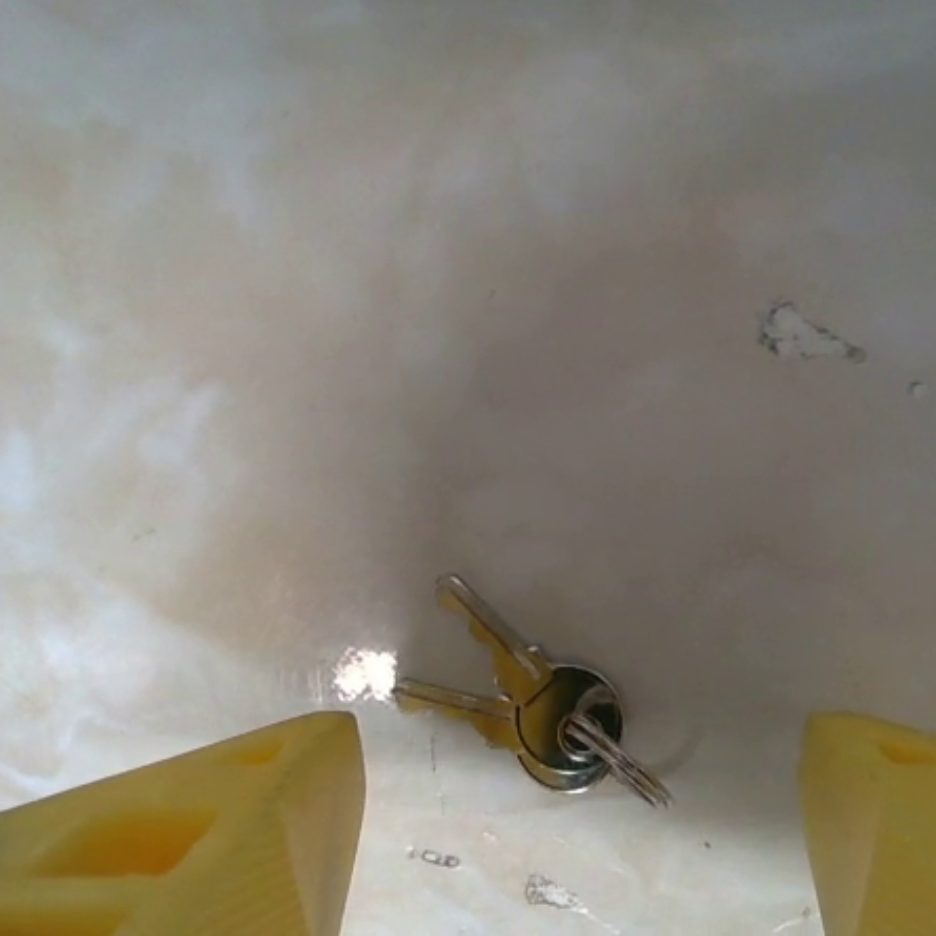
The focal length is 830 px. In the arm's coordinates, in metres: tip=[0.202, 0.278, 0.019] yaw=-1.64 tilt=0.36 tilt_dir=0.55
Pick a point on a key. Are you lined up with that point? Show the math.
Key: at (514, 663)
Going straight down, the gripper lands at: (601, 703)
Error right in the image ≈ -0.011 m
Error up in the image ≈ 0.004 m
Image right, in the arm's axes = (cos(yaw), sin(yaw)) = (cos(-1.64), sin(-1.64)) = (-0.069, -0.998)
Image up, in the arm's axes = (-sin(yaw), cos(yaw)) = (0.998, -0.069)
Move = error right · image right + error up · image up = -0.011 · (-0.069, -0.998) + 0.004 · (0.998, -0.069) = (0.005, 0.011) m
Goal = tip + move = (0.202, 0.278) + (0.005, 0.011) = (0.207, 0.289) m
Length of the move = √(0.005² + 0.011²) = 0.012 m
Lined up (within 0.02 m)? 0.012 < 0.02, so yes
